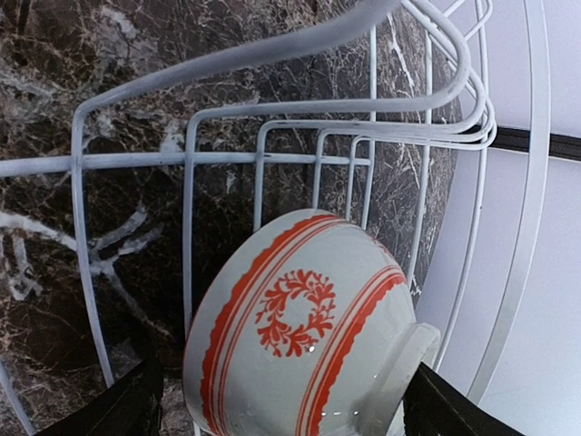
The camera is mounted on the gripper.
Input: my fingertips and the mug located at (307, 344): how far apart (cm)? Write numbers in words.
Output: Three centimetres.
